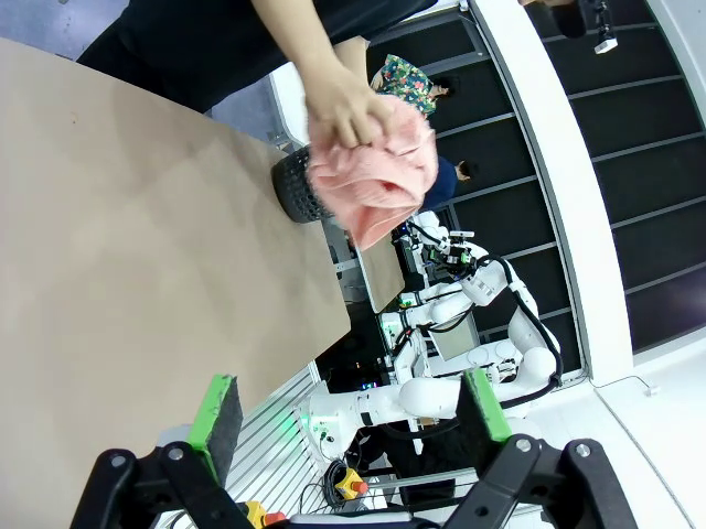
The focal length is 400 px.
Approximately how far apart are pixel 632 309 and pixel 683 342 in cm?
95.3

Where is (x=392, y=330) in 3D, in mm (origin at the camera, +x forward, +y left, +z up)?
(2258, -233, -336)

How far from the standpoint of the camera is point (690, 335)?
3.798 m

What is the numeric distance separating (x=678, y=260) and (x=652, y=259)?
42.9 centimetres

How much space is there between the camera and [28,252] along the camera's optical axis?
33.5cm

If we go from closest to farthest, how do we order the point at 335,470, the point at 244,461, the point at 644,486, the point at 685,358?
the point at 244,461
the point at 335,470
the point at 644,486
the point at 685,358

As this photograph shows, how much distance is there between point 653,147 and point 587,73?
4.003 ft

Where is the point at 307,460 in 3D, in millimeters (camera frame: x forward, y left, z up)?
(1060, 126, -542)

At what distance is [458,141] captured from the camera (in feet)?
15.374

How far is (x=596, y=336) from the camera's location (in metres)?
4.212

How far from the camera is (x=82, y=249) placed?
0.415 m

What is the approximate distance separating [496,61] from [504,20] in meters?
0.568

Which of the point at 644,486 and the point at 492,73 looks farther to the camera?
the point at 492,73

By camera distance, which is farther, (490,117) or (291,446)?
(490,117)

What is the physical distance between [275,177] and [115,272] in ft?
2.067

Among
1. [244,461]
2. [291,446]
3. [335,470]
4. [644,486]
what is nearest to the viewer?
[244,461]

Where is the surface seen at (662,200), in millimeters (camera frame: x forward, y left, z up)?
(3806, -3812, 872)

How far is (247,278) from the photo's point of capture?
78.2 centimetres

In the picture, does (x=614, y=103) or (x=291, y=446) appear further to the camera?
(x=614, y=103)

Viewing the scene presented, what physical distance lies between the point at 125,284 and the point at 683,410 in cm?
437.5

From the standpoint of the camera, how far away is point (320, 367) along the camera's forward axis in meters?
2.356

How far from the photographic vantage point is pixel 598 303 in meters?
4.175

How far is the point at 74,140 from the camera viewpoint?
42.4 centimetres
